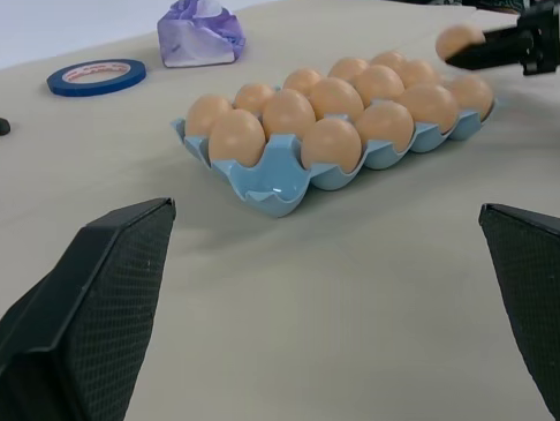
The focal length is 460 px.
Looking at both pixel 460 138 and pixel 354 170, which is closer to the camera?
pixel 354 170

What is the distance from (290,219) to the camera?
11.72 inches

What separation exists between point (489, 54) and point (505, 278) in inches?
13.99

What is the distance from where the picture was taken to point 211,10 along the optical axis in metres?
0.580

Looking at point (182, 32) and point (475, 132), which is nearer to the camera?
point (475, 132)

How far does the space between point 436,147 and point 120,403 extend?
0.316 meters

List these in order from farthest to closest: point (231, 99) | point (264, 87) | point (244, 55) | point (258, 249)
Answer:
point (244, 55) > point (231, 99) > point (264, 87) > point (258, 249)

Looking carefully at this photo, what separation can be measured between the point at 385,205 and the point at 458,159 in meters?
0.088

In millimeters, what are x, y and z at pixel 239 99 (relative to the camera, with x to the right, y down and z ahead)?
(-31, -86, 349)

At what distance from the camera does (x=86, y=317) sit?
0.210 feet

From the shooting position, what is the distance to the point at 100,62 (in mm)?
592

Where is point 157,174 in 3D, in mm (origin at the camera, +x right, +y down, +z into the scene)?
(-96, -29, 358)

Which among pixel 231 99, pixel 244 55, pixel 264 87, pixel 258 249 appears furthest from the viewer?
pixel 244 55

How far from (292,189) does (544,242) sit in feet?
0.697

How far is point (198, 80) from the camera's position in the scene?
54.1cm

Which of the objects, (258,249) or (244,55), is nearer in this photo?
(258,249)

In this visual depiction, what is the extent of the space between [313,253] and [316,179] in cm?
5.1

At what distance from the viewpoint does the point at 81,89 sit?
51.3 cm

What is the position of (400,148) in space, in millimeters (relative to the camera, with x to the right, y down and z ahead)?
(84, -43, 309)

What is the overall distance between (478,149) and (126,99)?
370mm

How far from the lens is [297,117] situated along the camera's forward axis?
1.040 feet

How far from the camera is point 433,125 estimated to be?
31.9cm

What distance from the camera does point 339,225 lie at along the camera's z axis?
0.289 metres
